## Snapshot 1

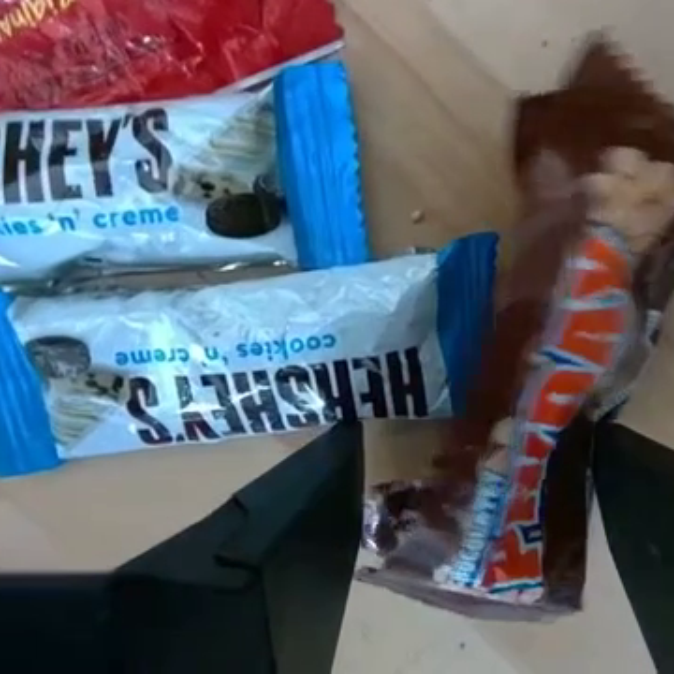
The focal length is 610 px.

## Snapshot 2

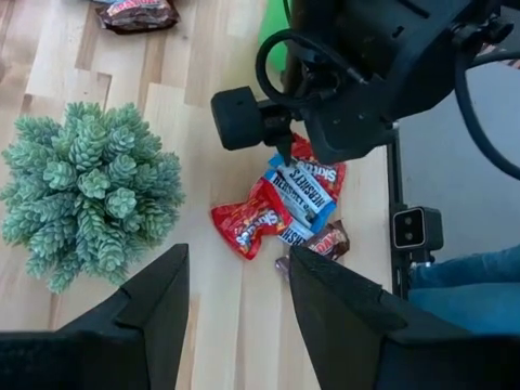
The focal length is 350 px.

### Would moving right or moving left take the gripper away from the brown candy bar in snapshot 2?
right

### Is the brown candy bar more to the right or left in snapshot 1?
right

